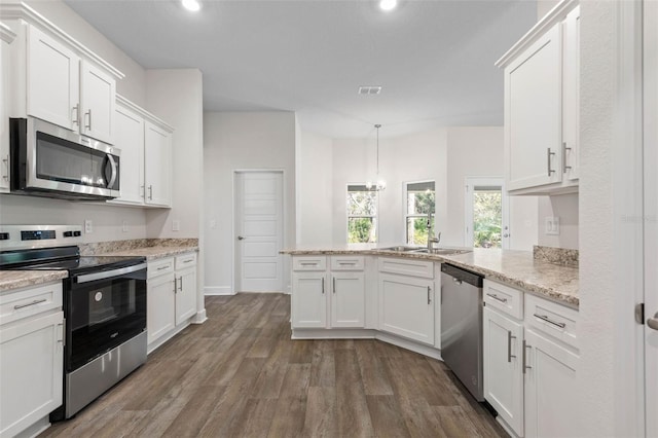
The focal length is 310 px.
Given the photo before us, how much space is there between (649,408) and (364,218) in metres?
6.09

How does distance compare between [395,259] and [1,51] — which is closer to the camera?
[1,51]

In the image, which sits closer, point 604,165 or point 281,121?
point 604,165

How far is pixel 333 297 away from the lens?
10.1 feet

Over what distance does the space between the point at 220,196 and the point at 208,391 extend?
3370 mm

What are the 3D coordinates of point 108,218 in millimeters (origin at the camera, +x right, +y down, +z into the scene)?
(-2179, -5, 3033)

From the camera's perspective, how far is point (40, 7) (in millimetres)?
2385

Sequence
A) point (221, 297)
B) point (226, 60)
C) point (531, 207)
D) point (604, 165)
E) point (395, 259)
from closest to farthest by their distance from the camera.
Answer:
point (604, 165) < point (395, 259) < point (226, 60) < point (221, 297) < point (531, 207)

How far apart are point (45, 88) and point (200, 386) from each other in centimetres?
224

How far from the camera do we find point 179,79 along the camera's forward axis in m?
3.71

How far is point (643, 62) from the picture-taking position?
0.90m

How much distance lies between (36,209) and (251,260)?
125 inches

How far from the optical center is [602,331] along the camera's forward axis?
0.96m

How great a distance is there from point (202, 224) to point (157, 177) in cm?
73

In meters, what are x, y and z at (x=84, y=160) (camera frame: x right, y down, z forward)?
(-1.80, -0.43, 2.27)

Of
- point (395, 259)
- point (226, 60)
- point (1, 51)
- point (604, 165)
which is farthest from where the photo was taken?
point (226, 60)

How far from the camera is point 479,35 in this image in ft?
10.1

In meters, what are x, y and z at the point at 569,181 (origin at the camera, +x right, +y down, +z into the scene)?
(1.26, -0.20, 1.62)

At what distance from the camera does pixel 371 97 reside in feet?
15.1

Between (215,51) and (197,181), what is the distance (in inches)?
57.4

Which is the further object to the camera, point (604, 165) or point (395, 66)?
point (395, 66)

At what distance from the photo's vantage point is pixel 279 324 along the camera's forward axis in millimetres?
3592

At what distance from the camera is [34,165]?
1.84 metres
